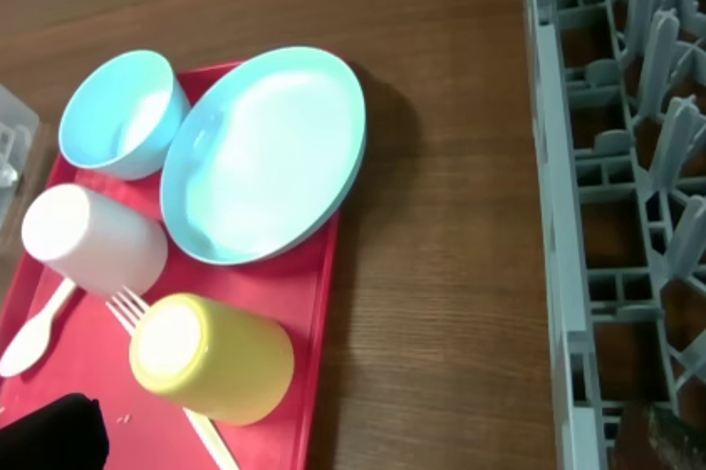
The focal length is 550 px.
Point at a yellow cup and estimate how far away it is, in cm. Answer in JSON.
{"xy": [210, 349], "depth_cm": 29.1}
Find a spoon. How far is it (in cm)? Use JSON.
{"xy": [27, 348], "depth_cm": 43.8}
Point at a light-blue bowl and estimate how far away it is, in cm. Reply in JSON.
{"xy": [128, 108], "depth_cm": 50.3}
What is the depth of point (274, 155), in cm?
43.0
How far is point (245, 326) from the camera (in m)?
0.323
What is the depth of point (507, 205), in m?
0.357
